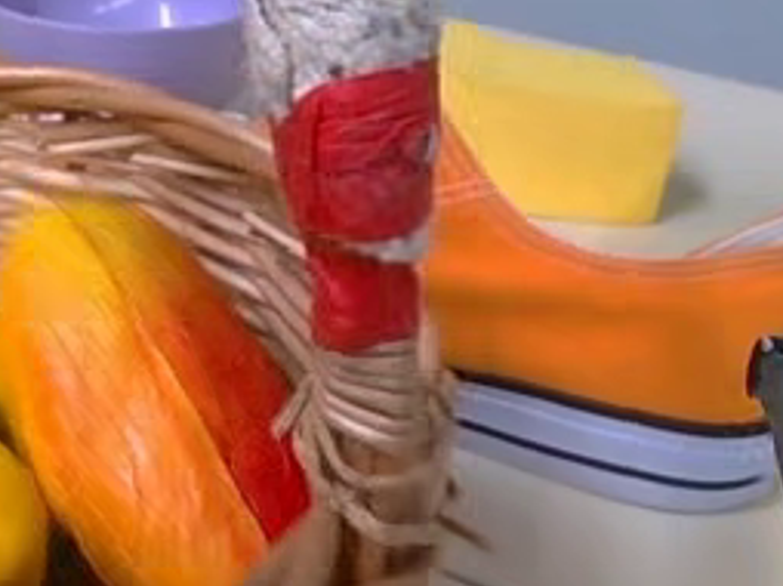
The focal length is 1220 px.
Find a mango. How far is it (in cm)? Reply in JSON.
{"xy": [146, 396], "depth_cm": 22.8}
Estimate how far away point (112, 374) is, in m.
0.232
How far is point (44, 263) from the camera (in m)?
0.251
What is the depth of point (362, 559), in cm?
15.7
